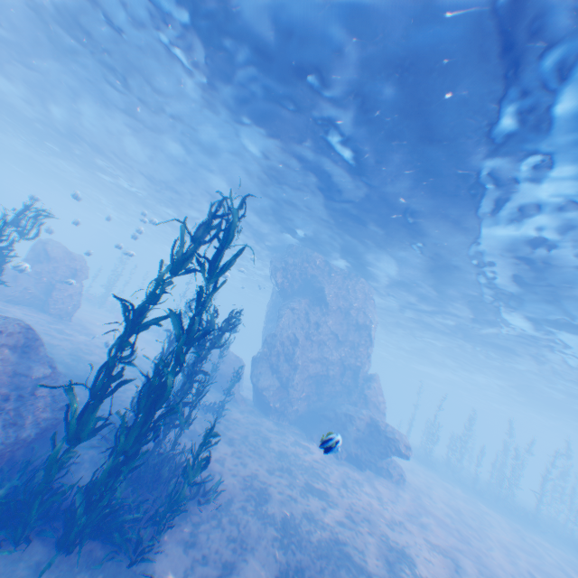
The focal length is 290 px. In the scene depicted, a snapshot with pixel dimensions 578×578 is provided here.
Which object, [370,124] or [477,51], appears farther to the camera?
[370,124]

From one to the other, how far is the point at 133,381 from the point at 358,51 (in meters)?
16.2

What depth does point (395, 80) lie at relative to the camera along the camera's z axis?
8.31m

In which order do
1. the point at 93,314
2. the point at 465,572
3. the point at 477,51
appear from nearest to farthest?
1. the point at 477,51
2. the point at 465,572
3. the point at 93,314

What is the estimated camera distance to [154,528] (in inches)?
284

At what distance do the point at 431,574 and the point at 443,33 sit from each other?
15.6m

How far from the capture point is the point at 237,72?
1046cm

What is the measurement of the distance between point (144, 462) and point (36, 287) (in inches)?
670

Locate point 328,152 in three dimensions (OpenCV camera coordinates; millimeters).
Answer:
(1662, -5789, 12227)

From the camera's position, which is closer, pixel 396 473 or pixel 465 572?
pixel 465 572

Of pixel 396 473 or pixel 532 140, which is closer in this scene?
pixel 532 140

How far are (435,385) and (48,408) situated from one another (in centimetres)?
8191

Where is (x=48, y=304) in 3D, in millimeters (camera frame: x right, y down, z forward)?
(-16110, 1058, 19344)

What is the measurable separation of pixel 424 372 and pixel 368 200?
191 feet

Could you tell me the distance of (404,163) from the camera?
434 inches

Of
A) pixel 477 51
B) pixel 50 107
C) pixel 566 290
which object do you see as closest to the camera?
pixel 477 51

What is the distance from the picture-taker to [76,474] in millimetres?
7887

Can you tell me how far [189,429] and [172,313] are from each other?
24.2 feet

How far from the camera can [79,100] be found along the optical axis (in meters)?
17.5

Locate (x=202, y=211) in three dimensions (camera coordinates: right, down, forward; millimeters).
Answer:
(-7983, -7147, 26750)

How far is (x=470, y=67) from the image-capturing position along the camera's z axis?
7219 millimetres

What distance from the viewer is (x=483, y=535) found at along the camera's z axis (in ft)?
52.7

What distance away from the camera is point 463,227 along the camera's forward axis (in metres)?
12.9
